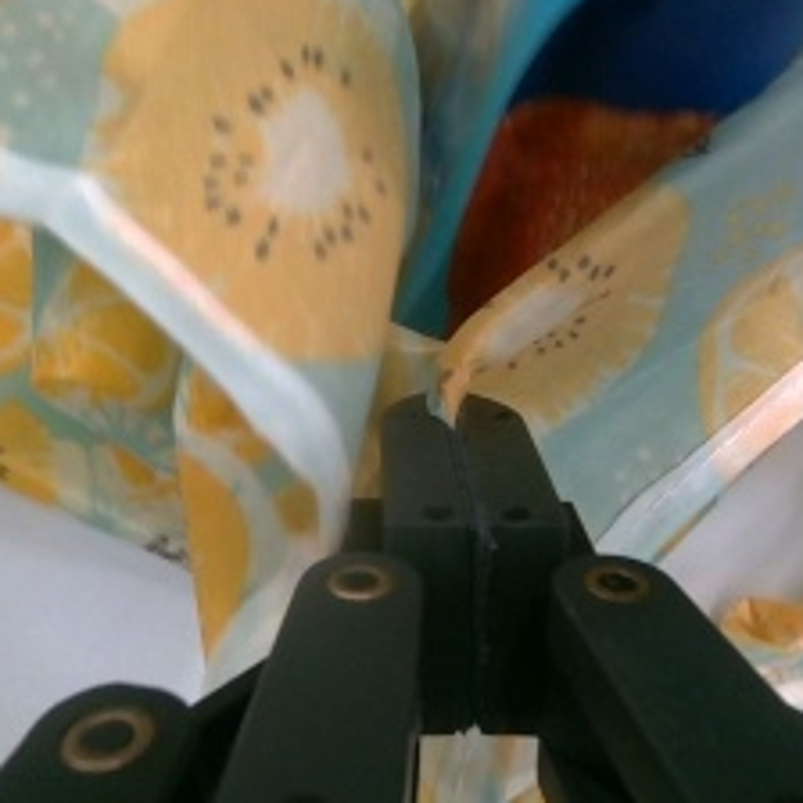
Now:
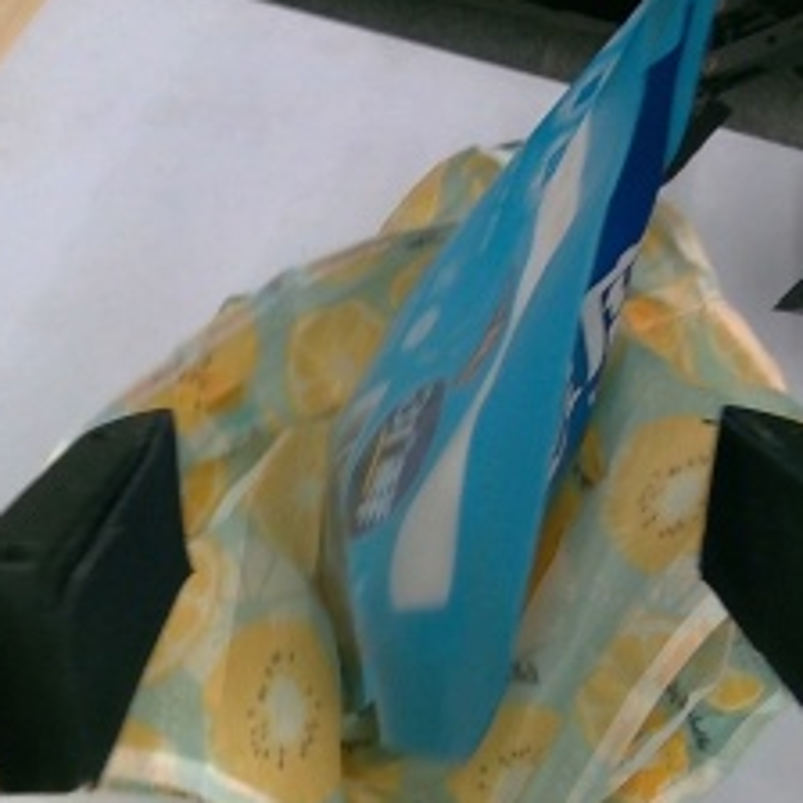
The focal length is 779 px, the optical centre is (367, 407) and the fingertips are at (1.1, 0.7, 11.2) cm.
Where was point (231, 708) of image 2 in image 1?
[176, 95]
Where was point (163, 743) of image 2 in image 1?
out of view
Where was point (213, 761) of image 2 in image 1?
[97, 178]
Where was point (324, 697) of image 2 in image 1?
[393, 181]
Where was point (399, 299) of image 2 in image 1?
out of view
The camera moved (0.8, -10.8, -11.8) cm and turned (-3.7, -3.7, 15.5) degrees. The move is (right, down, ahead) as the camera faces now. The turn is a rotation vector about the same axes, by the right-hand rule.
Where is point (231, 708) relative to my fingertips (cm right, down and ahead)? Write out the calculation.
In image 1: (176, 95)
Lens distortion: small
Corrected for the turn = (176, 95) rotated by (3.7, 3.7, -15.5) degrees = (140, 99)
Shift in y = 99 - 708 = -609 px
Pixels from centre = 99 - 407 = -308 px
Depth = (focal length * move down - pixels from centre * move ahead) / shift = (779 * (-10.8) - (-308) * (-11.8)) / (-609) = (-8413.2 - 3634.4) / (-609) = -12047.6 / (-609) = 19.8 cm
Right of the camera = (x - centre x) * depth / focal length = (231 - 367) * 19.8 / 779 = -3.5 cm
Down from the camera = (y - centre y) * depth / focal length = (708 - 407) * 19.8 / 779 = 7.7 cm
Offset = (right, down, depth) - fingertips = (-3.5, 7.7, 19.8) - (1.1, 0.7, 11.2) = (-4.6, 7.0, 8.6) cm
If I closed now, would that point be between the fingertips? no
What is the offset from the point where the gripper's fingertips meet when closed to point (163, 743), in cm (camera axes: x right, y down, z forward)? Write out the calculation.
In image 1: out of view, so can't triangulate
Estimated depth ≈ 19.3 cm
Right of the camera = (x - centre x) * depth / focal length = (163 - 367) * 19.3 / 779 = -5.1 cm
Down from the camera = (y - centre y) * depth / focal length = (743 - 407) * 19.3 / 779 = 8.3 cm
Offset = (right, down, depth) - fingertips = (-5.1, 8.3, 19.3) - (1.1, 0.7, 11.2) = (-6.2, 7.6, 8.1) cm
If I closed now, would that point be between the fingertips? no
